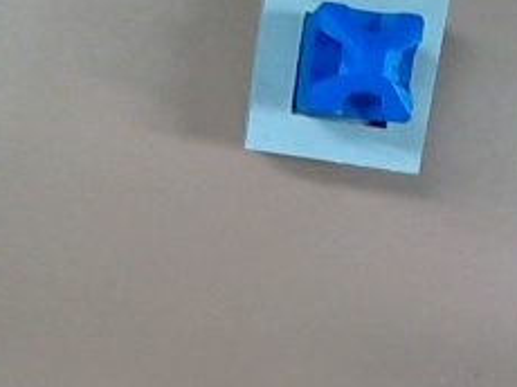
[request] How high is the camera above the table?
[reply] 52.2 centimetres
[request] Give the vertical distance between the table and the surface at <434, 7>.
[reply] 7.4 centimetres
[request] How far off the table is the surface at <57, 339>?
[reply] 0.0 centimetres
